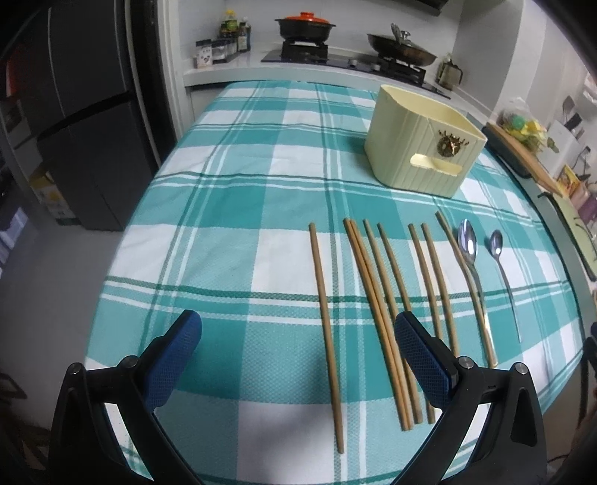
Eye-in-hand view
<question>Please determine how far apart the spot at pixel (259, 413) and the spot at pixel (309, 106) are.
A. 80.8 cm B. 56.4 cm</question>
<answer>B</answer>
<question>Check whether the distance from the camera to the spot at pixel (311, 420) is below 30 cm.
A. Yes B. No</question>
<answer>A</answer>
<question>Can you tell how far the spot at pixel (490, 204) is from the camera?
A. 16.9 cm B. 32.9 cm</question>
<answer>B</answer>
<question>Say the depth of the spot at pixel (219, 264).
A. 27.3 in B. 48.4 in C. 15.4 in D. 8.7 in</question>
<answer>D</answer>
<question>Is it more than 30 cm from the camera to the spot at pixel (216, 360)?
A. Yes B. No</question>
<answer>B</answer>
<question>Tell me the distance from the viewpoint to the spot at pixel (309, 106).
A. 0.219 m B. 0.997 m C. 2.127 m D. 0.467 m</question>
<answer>D</answer>
